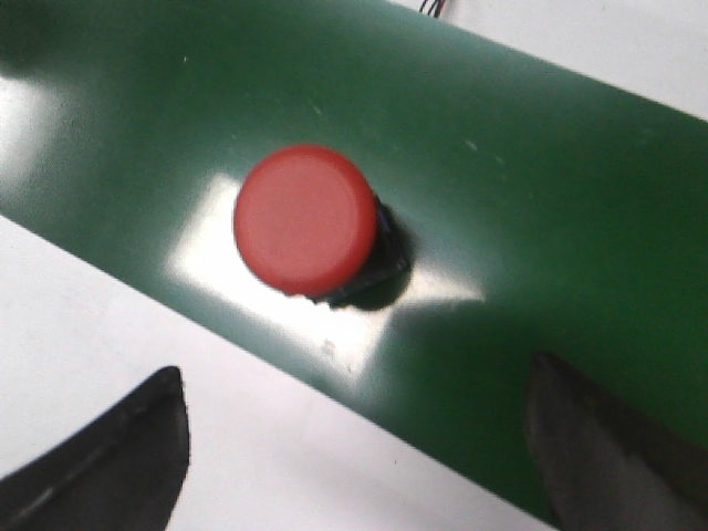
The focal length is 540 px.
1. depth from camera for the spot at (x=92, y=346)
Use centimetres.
Maybe 29 centimetres.
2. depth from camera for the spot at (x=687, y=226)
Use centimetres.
Maybe 19 centimetres.
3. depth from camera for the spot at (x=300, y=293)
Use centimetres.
Maybe 13 centimetres.
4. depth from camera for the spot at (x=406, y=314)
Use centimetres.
Maybe 20 centimetres.
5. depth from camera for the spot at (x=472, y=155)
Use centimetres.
Maybe 20 centimetres.
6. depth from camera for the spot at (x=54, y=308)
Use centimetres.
Maybe 30 centimetres.
